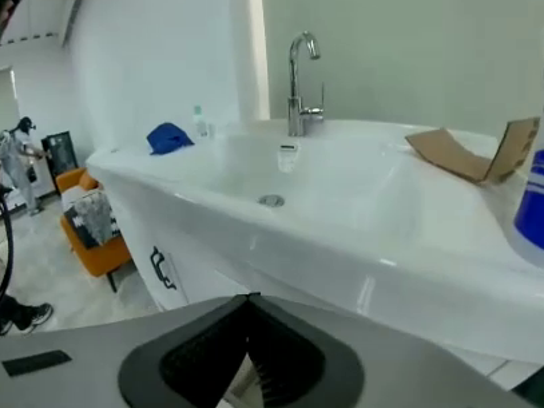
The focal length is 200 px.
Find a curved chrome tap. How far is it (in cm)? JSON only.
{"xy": [297, 113], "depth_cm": 52.2}
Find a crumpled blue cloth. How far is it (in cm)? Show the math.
Position in the image: (166, 138)
Edges: (149, 144), (185, 131)
Size in pixels = √((185 - 149)² + (144 - 131)²) = 38 px
Physical size ≈ 12.9 cm
Depth = focal length × physical size / size in pixels = 200 × 12.9 / 38 = 67.9 cm
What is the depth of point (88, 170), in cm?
55.6
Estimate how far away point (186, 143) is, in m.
0.675
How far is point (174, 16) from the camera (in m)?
0.730
